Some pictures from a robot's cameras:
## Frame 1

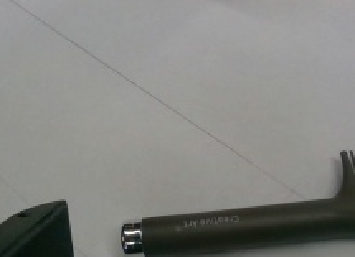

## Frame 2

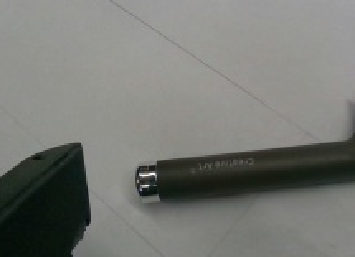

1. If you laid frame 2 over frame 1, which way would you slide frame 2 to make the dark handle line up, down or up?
Down
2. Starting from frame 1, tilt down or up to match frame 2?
Down
